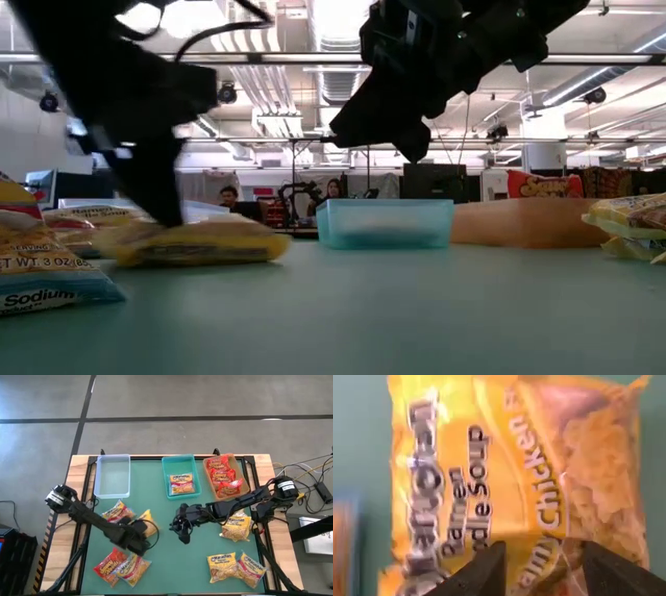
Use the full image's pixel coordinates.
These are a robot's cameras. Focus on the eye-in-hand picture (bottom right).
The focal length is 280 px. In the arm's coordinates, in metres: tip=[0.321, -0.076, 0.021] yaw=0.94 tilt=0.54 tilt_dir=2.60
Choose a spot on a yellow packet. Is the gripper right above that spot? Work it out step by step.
Yellow packet: pixel (518, 477)
Spot straight below the gripper: (545, 553)
Error right in the image ~ -0.011 m
Error up in the image ~ 0.028 m
Image right, in the arm's axes = (cos(yaw), sin(yaw)) = (cos(0.94), sin(0.94)) = (0.590, 0.808)
Image up, in the arm's axes = (-sin(yaw), cos(yaw)) = (-0.808, 0.590)
Move = error right * image right + error up * image up = -0.011 * (0.590, 0.808) + 0.028 * (-0.808, 0.590) = (-0.029, 0.008) m
Goal = tip + move = (0.321, -0.076) + (-0.029, 0.008) = (0.292, -0.068) m
Length of the move = sqrt((-0.029)**2 + 0.008**2) = 0.030 m
Lined up (within 0.02 m)? 0.030 >= 0.02, so no
